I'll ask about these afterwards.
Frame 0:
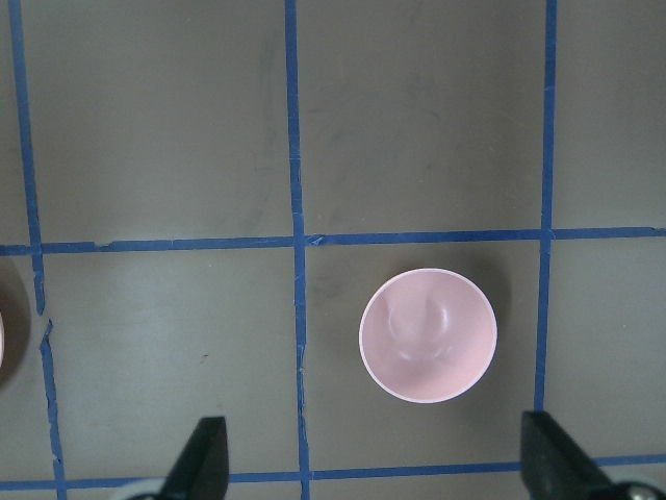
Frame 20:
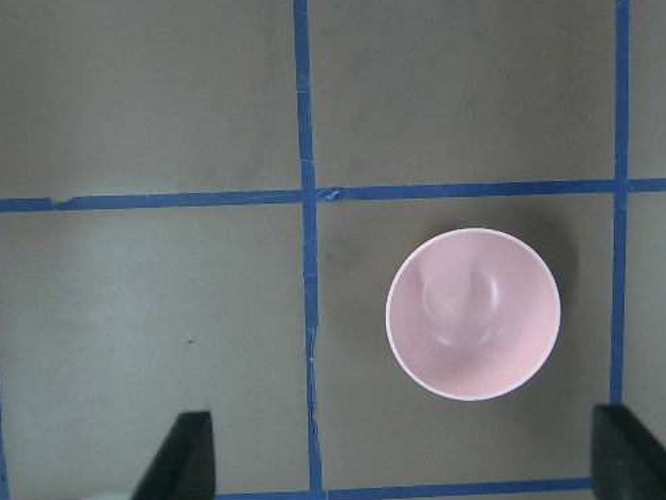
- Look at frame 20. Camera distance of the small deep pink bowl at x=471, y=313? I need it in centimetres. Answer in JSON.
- {"estimate_cm": 47.4}
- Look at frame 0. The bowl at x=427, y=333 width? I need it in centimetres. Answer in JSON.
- {"estimate_cm": 11.8}
